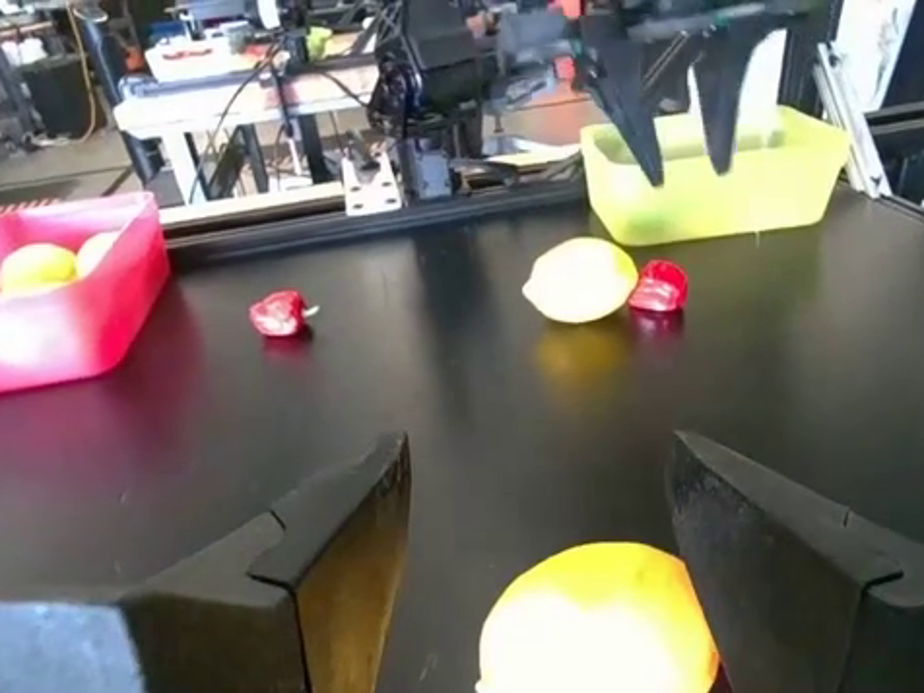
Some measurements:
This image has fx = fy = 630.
Is the yellow lemon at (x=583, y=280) narrow enough to fit between fingers that open to 2 centimeters?

No.

Taking the yellow lemon as the fixed target, in which direction, right or left, must the yellow basket at (x=771, y=195) travel within the frame?

left

